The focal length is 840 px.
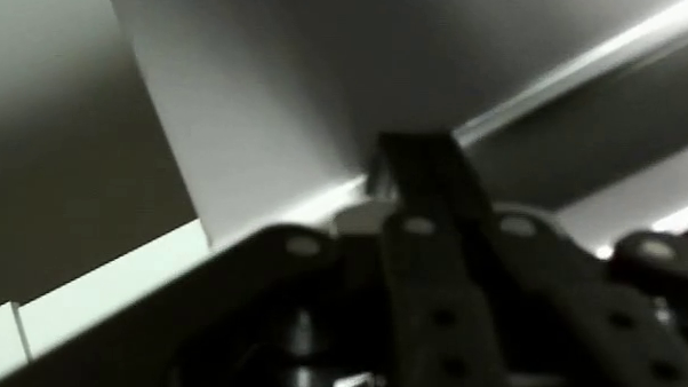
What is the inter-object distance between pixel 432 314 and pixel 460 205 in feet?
0.135

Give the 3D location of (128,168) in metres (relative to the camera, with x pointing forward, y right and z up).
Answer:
(1.050, -0.276, 0.031)

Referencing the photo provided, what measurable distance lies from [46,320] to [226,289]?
714 mm

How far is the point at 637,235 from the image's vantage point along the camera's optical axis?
13.0 centimetres

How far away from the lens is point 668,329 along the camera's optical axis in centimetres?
10.2

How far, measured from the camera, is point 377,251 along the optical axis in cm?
12.8

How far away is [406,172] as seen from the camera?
0.151 metres

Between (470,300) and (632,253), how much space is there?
3.4cm

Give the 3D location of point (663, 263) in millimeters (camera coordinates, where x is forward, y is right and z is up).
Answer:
(123, 44, -9)

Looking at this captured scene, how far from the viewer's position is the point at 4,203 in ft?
3.478

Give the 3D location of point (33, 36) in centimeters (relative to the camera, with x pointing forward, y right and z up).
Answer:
(112.7, -43.6, 22.0)

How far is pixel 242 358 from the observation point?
0.114 m

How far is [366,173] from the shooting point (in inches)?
7.02

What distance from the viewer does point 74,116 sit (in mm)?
1082

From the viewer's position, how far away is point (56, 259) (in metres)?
1.027
